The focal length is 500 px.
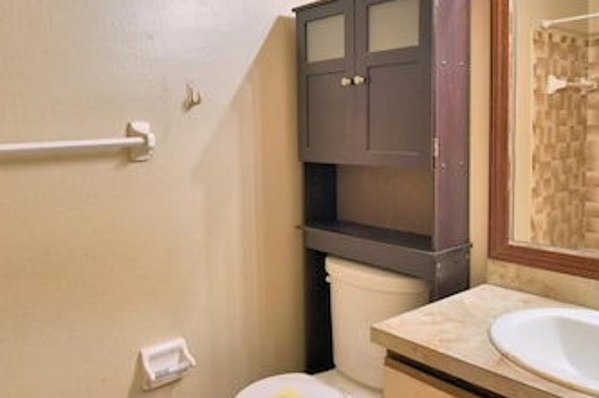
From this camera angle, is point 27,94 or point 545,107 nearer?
point 27,94

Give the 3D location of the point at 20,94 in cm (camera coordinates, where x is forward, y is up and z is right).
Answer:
(124, 28, -75)

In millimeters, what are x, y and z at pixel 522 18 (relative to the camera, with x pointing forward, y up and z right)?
(1472, 519, 622)

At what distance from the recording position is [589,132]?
1.43 m

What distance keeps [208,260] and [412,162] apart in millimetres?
730

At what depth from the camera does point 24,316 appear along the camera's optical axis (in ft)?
4.32

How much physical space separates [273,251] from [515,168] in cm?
85

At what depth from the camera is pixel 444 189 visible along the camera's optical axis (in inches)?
60.5

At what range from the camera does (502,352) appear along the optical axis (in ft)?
3.78

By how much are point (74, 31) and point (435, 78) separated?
40.6 inches

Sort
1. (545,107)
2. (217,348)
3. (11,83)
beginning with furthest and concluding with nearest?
(217,348)
(545,107)
(11,83)

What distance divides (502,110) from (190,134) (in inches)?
37.0

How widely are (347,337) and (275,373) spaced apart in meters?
0.38

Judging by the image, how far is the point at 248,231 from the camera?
1.80 metres

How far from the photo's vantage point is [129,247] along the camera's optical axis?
1491 millimetres

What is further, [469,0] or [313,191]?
[313,191]

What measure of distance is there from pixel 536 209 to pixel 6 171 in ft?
4.81

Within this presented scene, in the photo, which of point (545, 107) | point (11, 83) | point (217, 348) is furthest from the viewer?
point (217, 348)

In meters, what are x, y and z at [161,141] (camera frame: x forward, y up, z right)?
(1.52, 0.18, -0.44)

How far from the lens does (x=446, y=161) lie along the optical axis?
5.01 ft

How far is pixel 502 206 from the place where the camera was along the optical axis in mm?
1545

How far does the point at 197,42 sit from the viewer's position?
157 cm

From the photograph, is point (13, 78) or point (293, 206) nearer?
point (13, 78)
